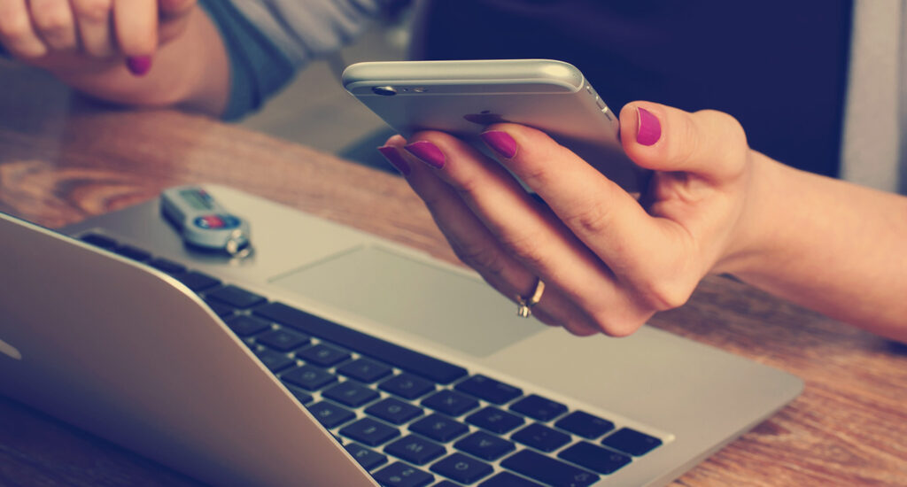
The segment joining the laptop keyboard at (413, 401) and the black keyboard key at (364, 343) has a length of 5.1 cm.
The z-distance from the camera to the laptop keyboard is 55.5 cm.
